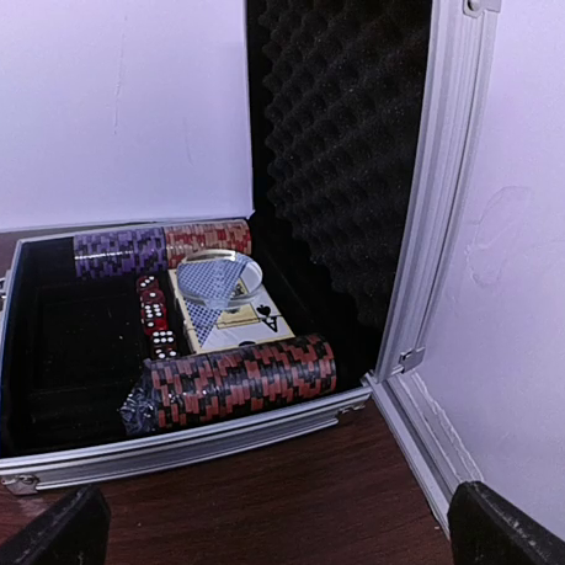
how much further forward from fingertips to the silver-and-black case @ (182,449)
roughly 84 mm
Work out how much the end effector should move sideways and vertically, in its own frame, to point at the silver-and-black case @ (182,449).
left 47 mm; down 63 mm
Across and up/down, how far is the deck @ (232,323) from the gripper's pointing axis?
left 29 mm; down 38 mm
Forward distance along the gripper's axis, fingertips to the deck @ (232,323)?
roughly 175 mm
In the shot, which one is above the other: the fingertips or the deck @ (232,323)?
the deck @ (232,323)
